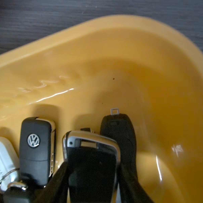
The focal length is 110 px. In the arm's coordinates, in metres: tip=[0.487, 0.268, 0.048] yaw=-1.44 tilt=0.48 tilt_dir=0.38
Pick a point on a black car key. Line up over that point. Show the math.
Black car key: at (90, 158)
Spot straight below the gripper: (98, 167)
Error right in the image ≈ -0.003 m
Error up in the image ≈ 0.015 m
Image right, in the arm's axes = (cos(yaw), sin(yaw)) = (cos(-1.44), sin(-1.44)) = (0.130, -0.991)
Image up, in the arm's axes = (-sin(yaw), cos(yaw)) = (0.991, 0.130)
Move = error right * image right + error up * image up = -0.003 * (0.130, -0.991) + 0.015 * (0.991, 0.130) = (0.014, 0.005) m
Target = tip + move = (0.487, 0.268) + (0.014, 0.005) = (0.501, 0.273) m
Distance to move = sqrt(0.014^2 + 0.005^2) = 0.015 m
Lined up before moving (within 0.02 m)? 0.015 < 0.02, so yes
